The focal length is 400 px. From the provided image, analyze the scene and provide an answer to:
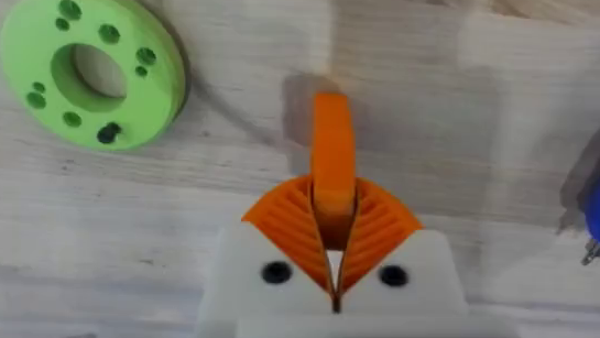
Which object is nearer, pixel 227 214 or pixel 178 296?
pixel 227 214

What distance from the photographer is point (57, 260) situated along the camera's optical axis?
1.054ft

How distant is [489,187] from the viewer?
267 millimetres

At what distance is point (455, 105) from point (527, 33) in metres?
0.053

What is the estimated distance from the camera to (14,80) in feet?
0.723

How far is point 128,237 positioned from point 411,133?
0.709ft

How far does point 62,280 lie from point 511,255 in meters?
0.353

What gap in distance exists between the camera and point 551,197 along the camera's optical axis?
0.882 feet

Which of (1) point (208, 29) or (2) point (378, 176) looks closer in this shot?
(1) point (208, 29)

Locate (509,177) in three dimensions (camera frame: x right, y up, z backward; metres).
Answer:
(0.140, -0.006, -0.262)

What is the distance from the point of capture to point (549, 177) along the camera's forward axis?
0.260m

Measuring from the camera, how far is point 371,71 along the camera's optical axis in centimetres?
22.7

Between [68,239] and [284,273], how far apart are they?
0.234 meters

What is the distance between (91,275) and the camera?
329 millimetres

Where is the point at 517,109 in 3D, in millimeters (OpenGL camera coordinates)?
(132, 36, -235)

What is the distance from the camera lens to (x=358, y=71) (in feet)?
0.747

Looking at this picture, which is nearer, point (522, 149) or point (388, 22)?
point (388, 22)

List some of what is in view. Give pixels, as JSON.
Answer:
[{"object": "small loose orange plastic wedge", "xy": [331, 161]}]
